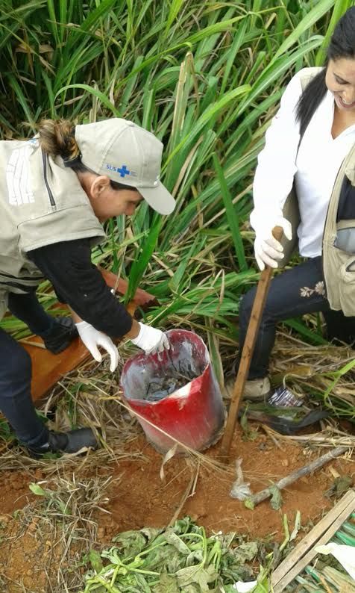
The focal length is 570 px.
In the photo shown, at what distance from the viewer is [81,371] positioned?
6.99ft

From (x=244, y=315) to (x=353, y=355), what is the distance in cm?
53

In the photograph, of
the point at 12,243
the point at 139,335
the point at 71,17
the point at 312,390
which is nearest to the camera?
the point at 12,243

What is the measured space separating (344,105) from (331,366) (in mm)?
971

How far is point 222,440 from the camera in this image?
184cm

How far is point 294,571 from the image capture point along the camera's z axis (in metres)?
1.52

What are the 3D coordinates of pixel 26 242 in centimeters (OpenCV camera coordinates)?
(-35, -13, 135)

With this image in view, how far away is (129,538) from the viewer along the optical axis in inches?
65.2

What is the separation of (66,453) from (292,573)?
2.72 ft

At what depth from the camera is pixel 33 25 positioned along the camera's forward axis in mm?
2596

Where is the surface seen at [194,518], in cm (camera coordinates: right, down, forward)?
(5, 66, 172)

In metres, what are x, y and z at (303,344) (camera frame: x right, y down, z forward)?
(0.47, 0.18, 2.17)

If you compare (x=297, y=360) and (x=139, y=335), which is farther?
(x=297, y=360)

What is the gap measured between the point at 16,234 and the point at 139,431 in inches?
36.7

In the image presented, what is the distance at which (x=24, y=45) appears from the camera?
255 centimetres

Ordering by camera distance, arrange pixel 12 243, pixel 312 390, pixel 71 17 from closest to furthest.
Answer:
pixel 12 243 → pixel 312 390 → pixel 71 17

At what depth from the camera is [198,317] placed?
7.02ft

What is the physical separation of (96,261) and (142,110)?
73 cm

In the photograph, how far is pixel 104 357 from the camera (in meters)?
2.14

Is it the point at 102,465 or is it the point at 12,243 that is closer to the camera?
the point at 12,243

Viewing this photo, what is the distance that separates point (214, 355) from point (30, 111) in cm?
153

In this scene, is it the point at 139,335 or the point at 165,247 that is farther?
the point at 165,247

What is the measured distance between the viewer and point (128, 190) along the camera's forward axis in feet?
4.66
